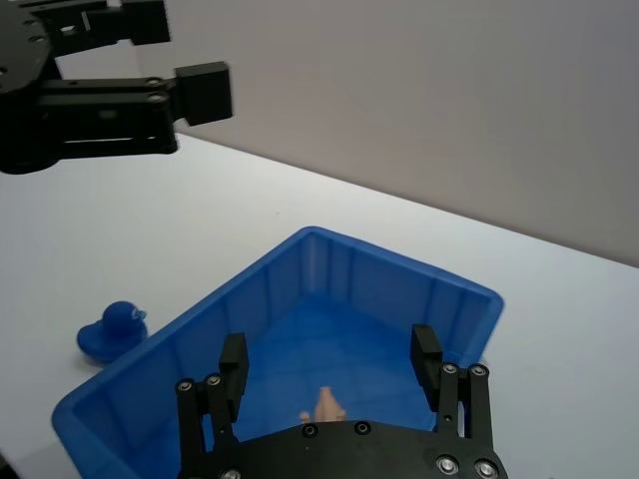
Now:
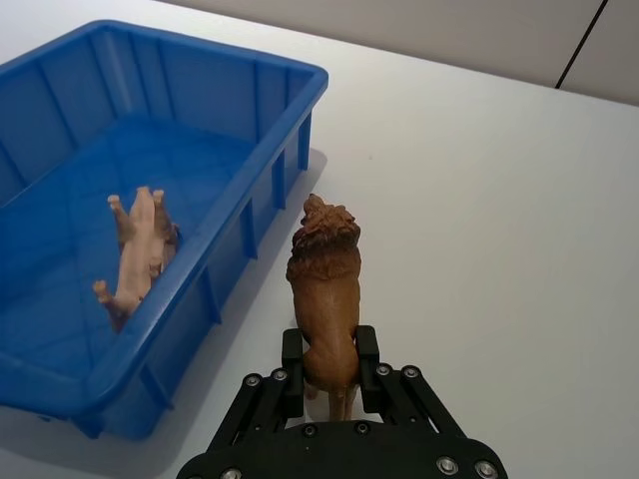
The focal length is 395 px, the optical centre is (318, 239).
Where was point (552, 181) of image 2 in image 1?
out of view
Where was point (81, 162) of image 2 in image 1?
[273, 337]
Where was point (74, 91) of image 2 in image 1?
[281, 282]
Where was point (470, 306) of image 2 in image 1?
out of view
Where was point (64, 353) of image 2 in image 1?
out of view
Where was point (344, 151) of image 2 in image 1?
[505, 356]
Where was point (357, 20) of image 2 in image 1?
[513, 211]
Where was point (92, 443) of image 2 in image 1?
out of view
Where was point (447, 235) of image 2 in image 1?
out of view
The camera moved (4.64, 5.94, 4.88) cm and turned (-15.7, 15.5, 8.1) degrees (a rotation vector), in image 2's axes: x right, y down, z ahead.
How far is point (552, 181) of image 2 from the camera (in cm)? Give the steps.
In image 1: out of view, so can't triangulate
Depth ≈ 32.5 cm
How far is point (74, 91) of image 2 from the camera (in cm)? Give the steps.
In image 1: (281, 282)
Lens distortion: small
With the camera's turn undone = (281, 282) rotated by (15.7, -15.5, -8.1) degrees = (166, 185)
Parallax in y = 185 − 91 = 94 px
Pixels from centre = 185 − 239 = -54 px
Depth = (focal length × move down − pixels from centre × move ahead) ÷ parallax = (395 × 5.94 − (-54) × 4.88) ÷ 94 = (2346.3 − (-263.52)) ÷ 94 = 2609.82 ÷ 94 = 27.8 cm
